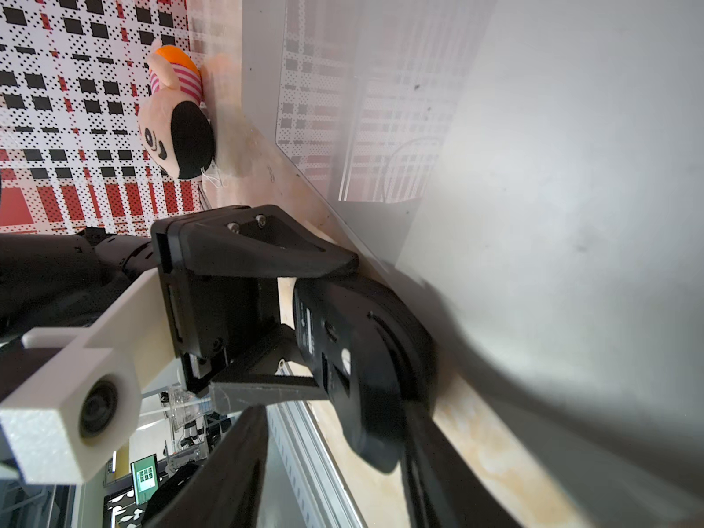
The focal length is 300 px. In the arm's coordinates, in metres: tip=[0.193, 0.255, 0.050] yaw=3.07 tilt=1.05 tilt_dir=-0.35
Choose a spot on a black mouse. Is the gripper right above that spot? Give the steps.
Black mouse: pixel (360, 356)
Where the gripper would land: (367, 411)
Offset right in the image ≈ -0.007 m
Offset up in the image ≈ 0.016 m
Image right, in the arm's axes = (cos(yaw), sin(yaw)) = (cos(3.07), sin(3.07)) = (-0.997, 0.072)
Image up, in the arm's axes = (-sin(yaw), cos(yaw)) = (-0.072, -0.997)
Move = offset right × image right + offset up × image up = -0.007 × (-0.997, 0.072) + 0.016 × (-0.072, -0.997) = (0.006, -0.016) m
Goal = tip + move = (0.193, 0.255) + (0.006, -0.016) = (0.199, 0.239) m
Length of the move = √(0.006² + (-0.016)²) = 0.017 m
Lined up (within 0.02 m)? 0.017 < 0.02, so yes
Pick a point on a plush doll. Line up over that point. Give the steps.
Plush doll: pixel (179, 133)
Where the gripper would land: (367, 411)
Offset right in the image ≈ -0.401 m
Offset up in the image ≈ 0.137 m
Image right, in the arm's axes = (cos(yaw), sin(yaw)) = (cos(3.07), sin(3.07)) = (-0.997, 0.072)
Image up, in the arm's axes = (-sin(yaw), cos(yaw)) = (-0.072, -0.997)
Move = offset right × image right + offset up × image up = -0.401 × (-0.997, 0.072) + 0.137 × (-0.072, -0.997) = (0.390, -0.165) m
Goal = tip + move = (0.193, 0.255) + (0.390, -0.165) = (0.583, 0.090) m
Length of the move = √(0.390² + (-0.165)²) = 0.423 m
Lined up before moving (within 0.02 m)? 0.423 ≥ 0.02, so no
